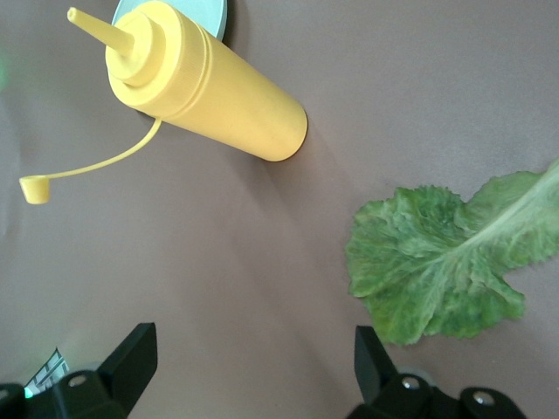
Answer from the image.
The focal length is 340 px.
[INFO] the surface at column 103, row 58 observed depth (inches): 19.6
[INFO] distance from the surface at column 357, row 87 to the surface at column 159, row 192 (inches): 10.3
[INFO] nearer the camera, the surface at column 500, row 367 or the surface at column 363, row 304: surface at column 500, row 367
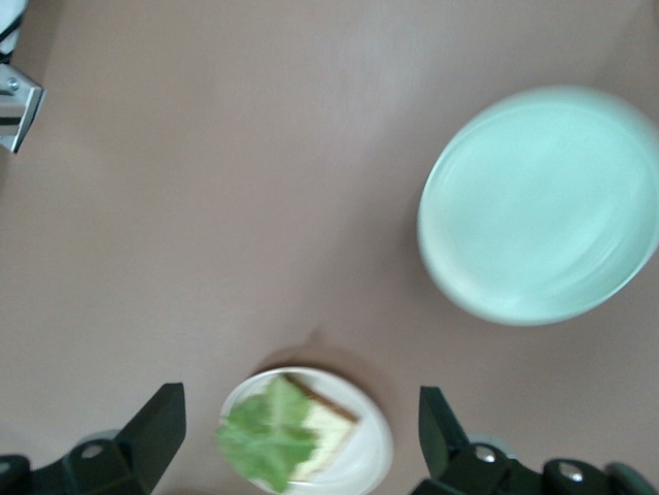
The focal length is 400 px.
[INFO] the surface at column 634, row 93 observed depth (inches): 12.6
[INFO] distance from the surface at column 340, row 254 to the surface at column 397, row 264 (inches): 2.3
